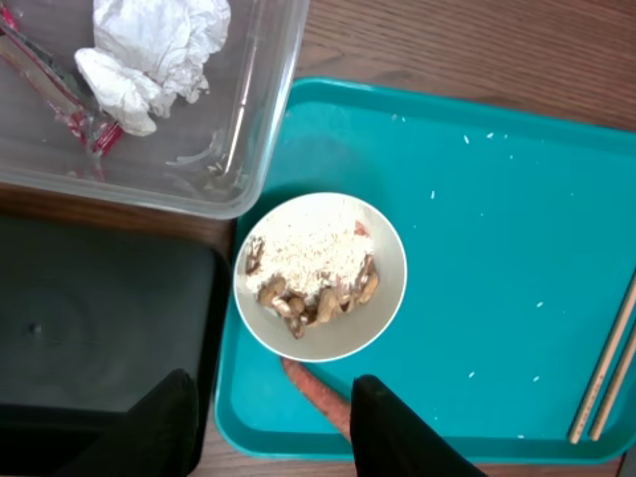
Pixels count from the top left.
(1) Report fingertip-to-teal serving tray at (520, 196) range. (in centimetres)
Solution: 33.2 cm
(2) Report fingertip-to-bowl at (337, 338) range. (in centimetres)
Solution: 23.0 cm
(3) Report fingertip-to-white tissue at (158, 35) range. (in centimetres)
Solution: 22.9 cm
